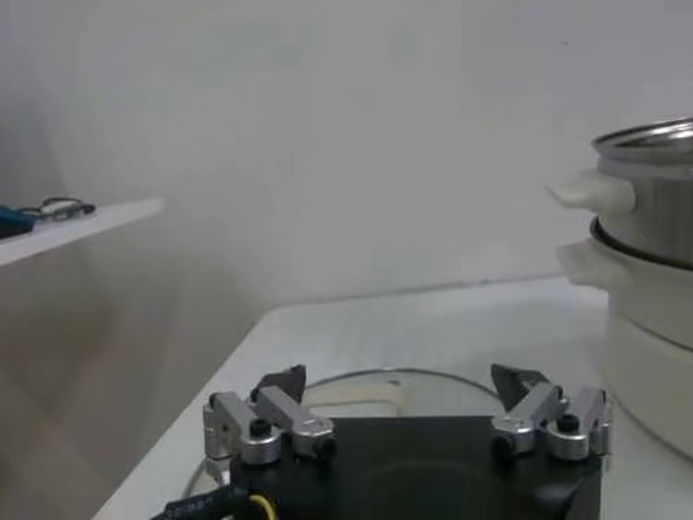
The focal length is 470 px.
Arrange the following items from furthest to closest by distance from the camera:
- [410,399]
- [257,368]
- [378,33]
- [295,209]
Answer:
[295,209] > [378,33] > [257,368] > [410,399]

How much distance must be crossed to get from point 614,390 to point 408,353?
0.735 feet

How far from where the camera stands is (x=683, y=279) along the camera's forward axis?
0.260 metres

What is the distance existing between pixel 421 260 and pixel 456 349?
0.694 ft

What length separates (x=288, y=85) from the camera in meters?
0.674

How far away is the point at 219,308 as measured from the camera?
2.608 feet

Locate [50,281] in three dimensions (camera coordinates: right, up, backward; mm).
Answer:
(-515, -39, -835)

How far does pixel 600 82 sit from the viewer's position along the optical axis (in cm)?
59.9

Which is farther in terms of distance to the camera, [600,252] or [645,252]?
[600,252]

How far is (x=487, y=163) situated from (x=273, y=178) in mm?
320

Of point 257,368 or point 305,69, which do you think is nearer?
point 257,368

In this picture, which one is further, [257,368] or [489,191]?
[489,191]

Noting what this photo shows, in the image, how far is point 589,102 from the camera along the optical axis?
0.608 meters

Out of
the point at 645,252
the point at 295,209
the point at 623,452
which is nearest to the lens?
the point at 645,252

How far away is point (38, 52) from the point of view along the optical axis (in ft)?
2.386

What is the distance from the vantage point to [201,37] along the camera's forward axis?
2.222 ft

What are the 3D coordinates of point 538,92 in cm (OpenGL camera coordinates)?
(26.3, 22.8, -61.7)

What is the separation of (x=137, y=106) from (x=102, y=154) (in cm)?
10.0

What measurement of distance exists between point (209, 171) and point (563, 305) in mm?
550

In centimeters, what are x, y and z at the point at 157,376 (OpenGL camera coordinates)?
(-33.9, -21.0, -85.4)

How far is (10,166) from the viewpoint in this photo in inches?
31.00

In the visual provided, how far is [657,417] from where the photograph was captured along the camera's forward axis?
0.308 metres

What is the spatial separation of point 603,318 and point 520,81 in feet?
1.088
